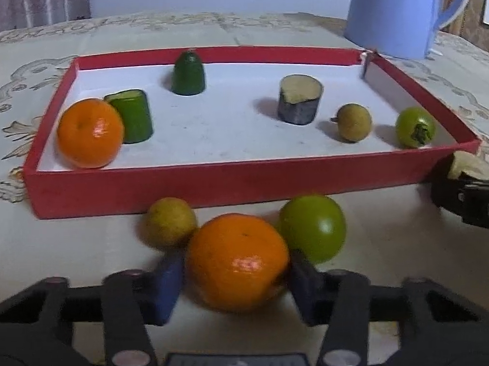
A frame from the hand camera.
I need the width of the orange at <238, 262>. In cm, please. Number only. 3.9
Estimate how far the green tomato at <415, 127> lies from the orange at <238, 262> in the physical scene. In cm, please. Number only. 20.1
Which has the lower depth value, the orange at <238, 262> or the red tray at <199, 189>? orange
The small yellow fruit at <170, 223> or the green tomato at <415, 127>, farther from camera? green tomato
